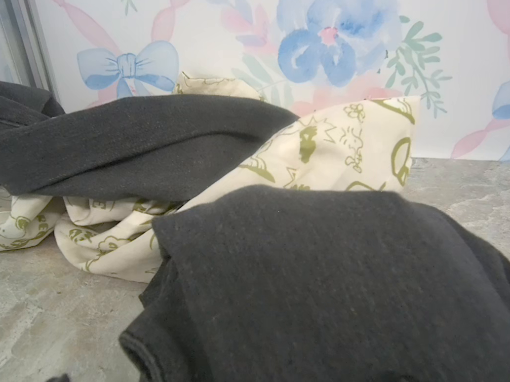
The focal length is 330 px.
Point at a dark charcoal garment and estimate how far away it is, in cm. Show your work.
Pixel: (141, 145)
Endpoints: (100, 198), (108, 104)
Size in pixels = √((108 − 100)² + (198 − 104)²) = 94 px
Actual size ≈ 5.6 cm
Distance = focal length × actual size / size in pixels = 330 × 5.6 / 94 = 19.7 cm
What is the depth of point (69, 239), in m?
0.257
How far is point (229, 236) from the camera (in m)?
0.115
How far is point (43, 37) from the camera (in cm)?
44.7
